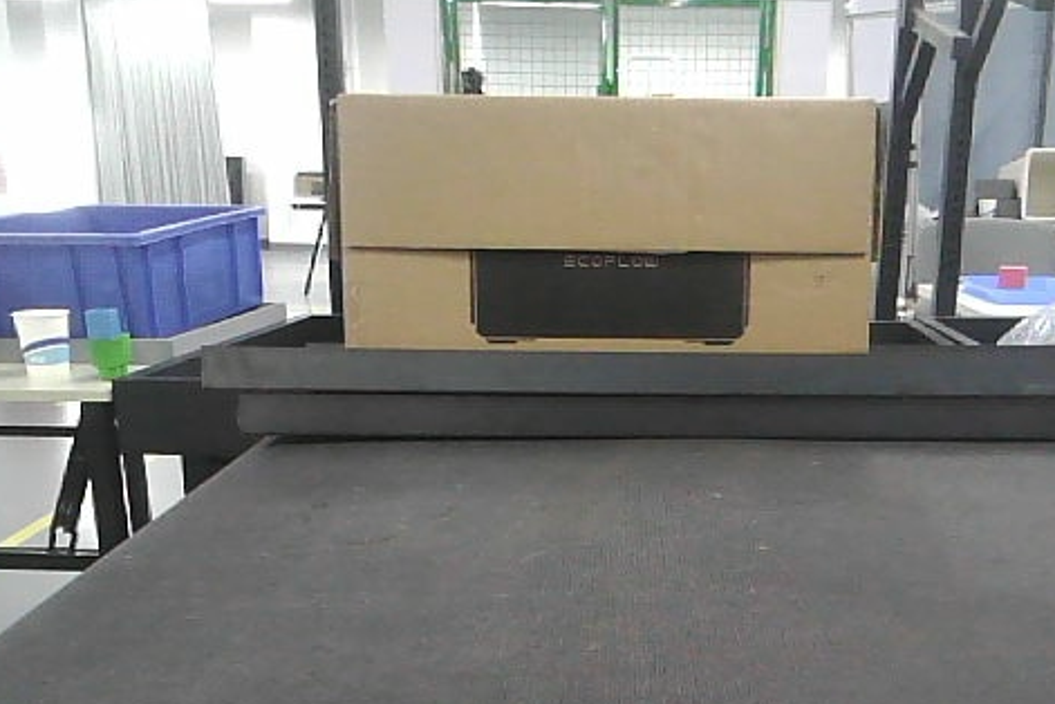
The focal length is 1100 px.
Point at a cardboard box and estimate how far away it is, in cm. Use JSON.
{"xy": [529, 223], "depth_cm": 93.2}
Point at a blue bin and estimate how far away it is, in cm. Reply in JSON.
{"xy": [182, 267], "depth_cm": 155.6}
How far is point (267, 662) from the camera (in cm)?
54.2
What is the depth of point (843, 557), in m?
0.69
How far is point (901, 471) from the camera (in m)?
0.86
